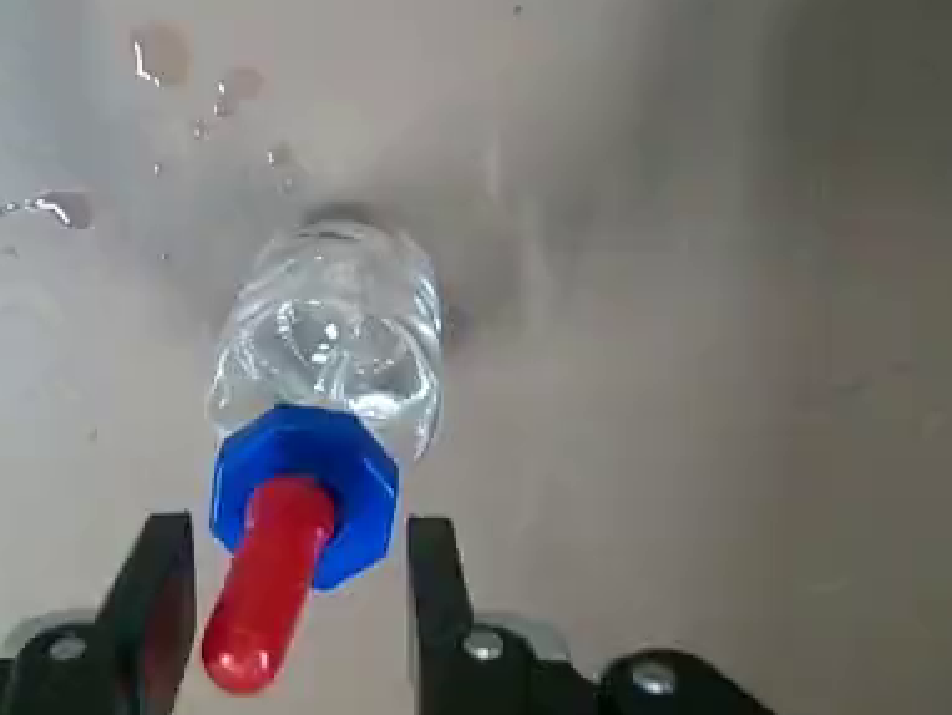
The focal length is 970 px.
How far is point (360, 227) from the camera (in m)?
0.267
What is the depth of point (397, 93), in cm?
26.2
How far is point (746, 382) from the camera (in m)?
0.278
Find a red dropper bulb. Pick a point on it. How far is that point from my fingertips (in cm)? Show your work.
Where the fingertips would meet: at (304, 561), depth: about 15.6 cm
Red dropper bulb: at (290, 519), depth: about 16.4 cm
Ahead = object depth - fingertip depth = 16.4 - 15.6 = 0.8 cm
Right of the fingertips: about -0.3 cm
Down from the fingertips: about -0.4 cm
Total distance = sqrt(ahead^2 + right^2 + down^2) = sqrt(0.8^2 + (-0.3)^2 + (-0.4)^2) = 0.9 cm
